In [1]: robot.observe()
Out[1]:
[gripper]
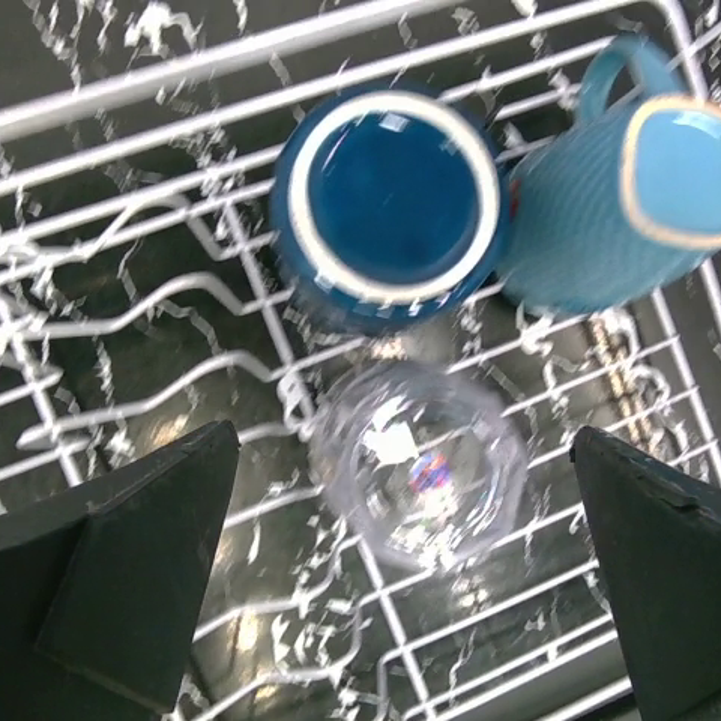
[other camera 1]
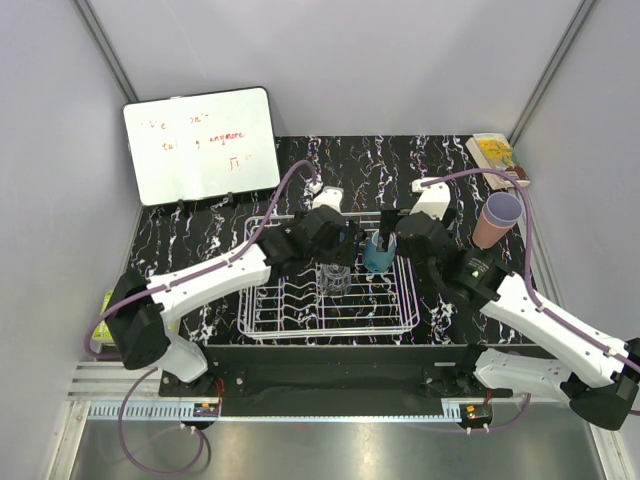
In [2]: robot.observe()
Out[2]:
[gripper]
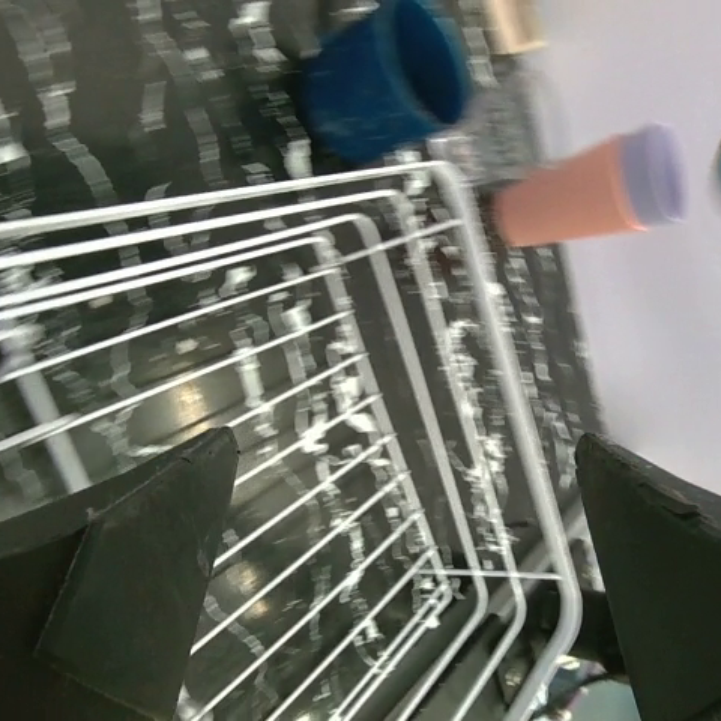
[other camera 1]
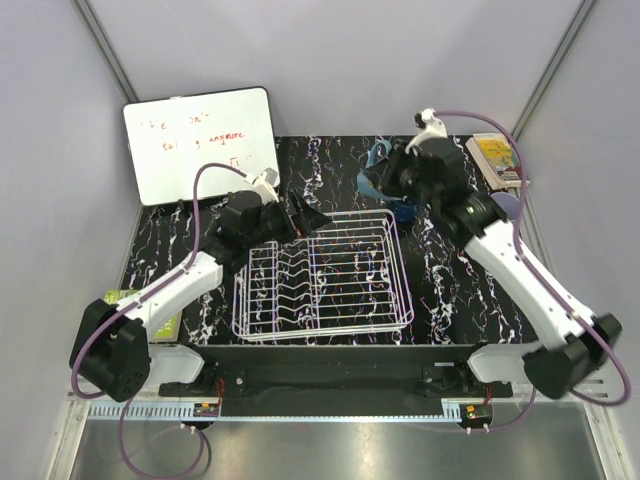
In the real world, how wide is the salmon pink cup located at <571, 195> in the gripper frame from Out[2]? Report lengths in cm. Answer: 7.5cm
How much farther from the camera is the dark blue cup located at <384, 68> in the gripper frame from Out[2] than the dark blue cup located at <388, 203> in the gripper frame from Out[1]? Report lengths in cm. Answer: 15.1cm
